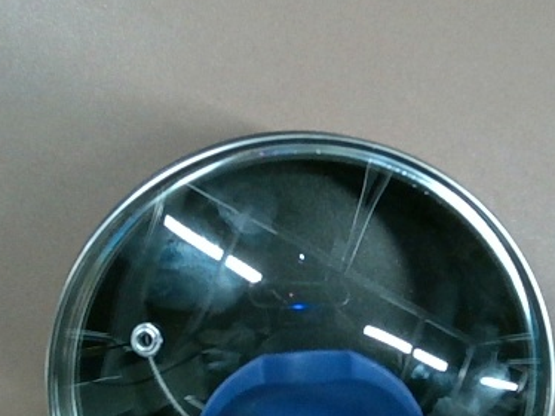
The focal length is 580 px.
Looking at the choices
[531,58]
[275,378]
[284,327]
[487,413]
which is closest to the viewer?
[275,378]

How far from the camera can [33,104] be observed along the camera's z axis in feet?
0.898

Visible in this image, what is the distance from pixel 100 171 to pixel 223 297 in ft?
0.339

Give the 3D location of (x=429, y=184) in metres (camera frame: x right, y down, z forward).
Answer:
(0.050, -0.008, 0.188)

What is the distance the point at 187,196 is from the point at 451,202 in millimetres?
87

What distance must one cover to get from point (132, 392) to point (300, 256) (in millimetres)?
80

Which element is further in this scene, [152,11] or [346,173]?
[152,11]

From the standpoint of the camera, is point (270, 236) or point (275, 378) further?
point (270, 236)

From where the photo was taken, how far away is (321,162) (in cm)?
20.0

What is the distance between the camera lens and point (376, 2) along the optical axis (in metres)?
0.265

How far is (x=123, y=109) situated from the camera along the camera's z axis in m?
0.272

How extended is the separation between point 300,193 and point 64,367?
103 mm

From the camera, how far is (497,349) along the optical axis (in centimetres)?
19.4

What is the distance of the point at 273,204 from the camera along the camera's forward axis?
21.6cm

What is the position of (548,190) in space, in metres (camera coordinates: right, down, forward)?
(0.129, -0.009, 0.264)

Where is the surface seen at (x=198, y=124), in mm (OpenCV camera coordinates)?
(-35, -37, 271)

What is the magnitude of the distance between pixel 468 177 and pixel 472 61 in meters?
0.053

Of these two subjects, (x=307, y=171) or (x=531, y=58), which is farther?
(x=531, y=58)

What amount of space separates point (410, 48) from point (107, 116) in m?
0.140

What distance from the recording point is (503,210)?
26.6cm

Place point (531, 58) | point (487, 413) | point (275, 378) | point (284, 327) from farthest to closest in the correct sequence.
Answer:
point (531, 58) → point (284, 327) → point (487, 413) → point (275, 378)

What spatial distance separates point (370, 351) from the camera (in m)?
0.231

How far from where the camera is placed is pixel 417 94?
0.265 metres
